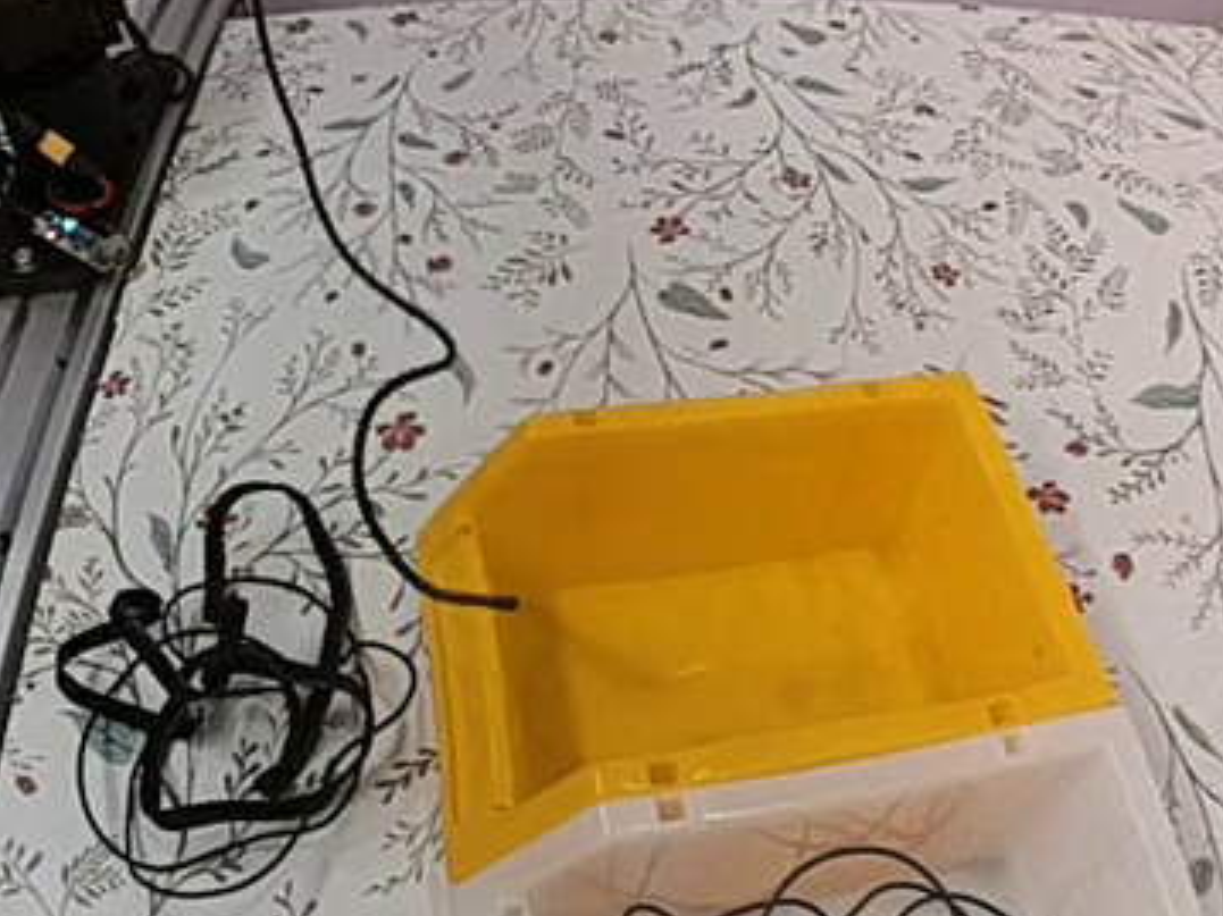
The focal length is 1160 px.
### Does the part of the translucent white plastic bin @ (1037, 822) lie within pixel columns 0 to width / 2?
No

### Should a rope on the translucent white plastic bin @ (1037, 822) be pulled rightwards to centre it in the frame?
No

